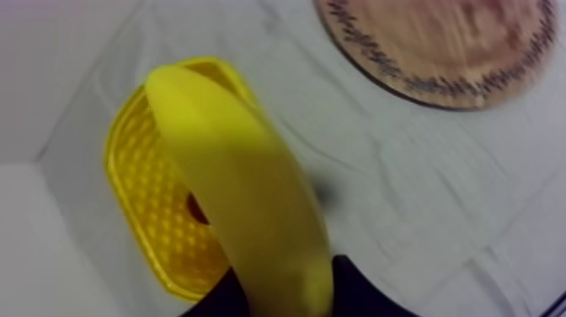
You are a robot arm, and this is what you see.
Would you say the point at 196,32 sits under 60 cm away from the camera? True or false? true
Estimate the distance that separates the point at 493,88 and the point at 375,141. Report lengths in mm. Roughly 155 mm.
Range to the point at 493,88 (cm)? Estimated at 31 cm.
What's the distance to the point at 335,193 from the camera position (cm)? 38 cm.
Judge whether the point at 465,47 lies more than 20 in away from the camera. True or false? false
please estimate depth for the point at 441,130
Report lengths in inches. 13 in.
